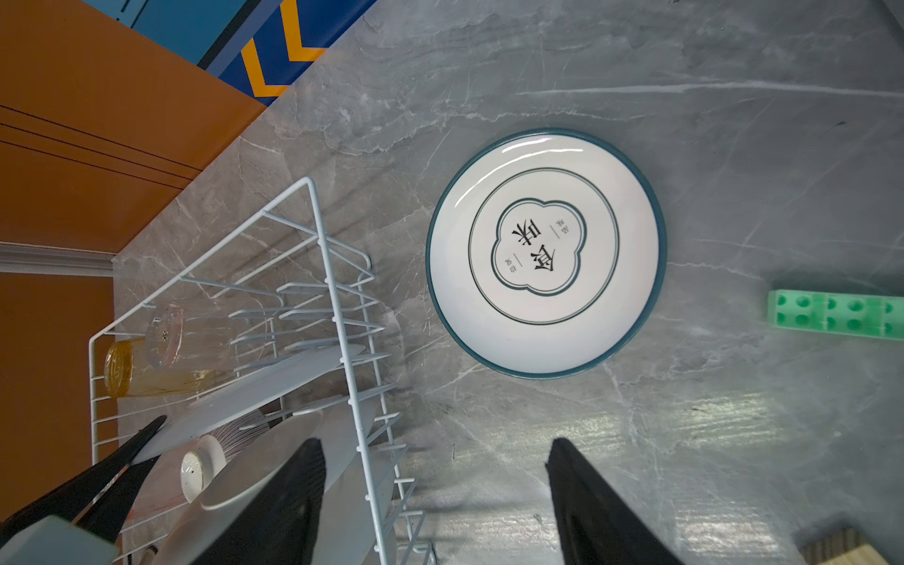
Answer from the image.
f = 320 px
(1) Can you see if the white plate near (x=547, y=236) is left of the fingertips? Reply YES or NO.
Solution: NO
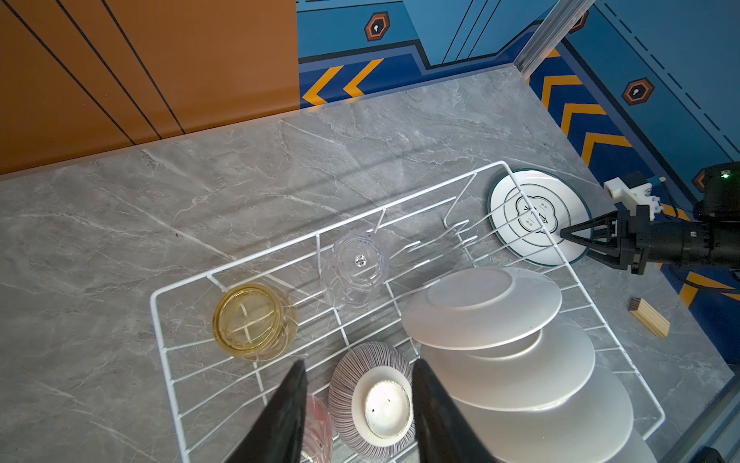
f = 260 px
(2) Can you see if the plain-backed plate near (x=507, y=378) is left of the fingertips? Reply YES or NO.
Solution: NO
